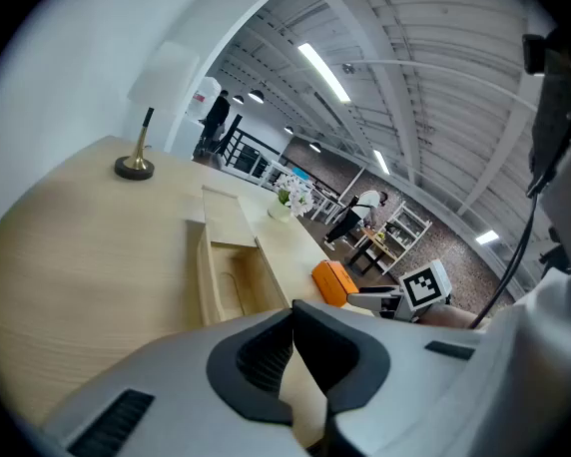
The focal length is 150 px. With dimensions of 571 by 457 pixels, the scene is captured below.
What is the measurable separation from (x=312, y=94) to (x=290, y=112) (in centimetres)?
201.4

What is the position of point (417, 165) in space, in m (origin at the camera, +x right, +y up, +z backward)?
(2.885, 1.408, -2.510)

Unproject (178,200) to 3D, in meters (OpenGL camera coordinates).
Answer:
(-0.313, 0.083, -0.387)

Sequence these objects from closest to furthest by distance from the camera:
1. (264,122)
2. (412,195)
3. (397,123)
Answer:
(397,123) → (412,195) → (264,122)

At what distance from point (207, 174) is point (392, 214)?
4.265 meters

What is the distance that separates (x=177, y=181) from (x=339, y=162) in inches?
200.68

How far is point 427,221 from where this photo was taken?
2785 millimetres

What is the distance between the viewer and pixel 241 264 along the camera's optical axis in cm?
33.1

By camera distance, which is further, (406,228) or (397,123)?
(406,228)

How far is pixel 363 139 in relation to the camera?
134.64 inches

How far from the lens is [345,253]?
125.81 inches

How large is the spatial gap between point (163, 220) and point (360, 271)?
10.293ft

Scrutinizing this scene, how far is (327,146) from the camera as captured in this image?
15.881 feet

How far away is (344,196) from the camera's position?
4.443 metres

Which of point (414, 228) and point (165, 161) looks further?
point (414, 228)

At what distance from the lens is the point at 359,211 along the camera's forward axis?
258.6 centimetres

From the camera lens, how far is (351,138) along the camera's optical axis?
3769mm

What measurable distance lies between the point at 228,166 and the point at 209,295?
3470mm

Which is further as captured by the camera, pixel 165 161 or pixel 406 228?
pixel 406 228

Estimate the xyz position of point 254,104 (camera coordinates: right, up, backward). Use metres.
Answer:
(-1.091, 4.215, -4.234)

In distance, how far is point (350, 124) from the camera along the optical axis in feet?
10.142

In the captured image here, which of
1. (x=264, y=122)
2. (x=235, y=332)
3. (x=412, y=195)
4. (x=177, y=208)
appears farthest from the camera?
(x=264, y=122)

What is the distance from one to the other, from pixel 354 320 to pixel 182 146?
5.880 ft
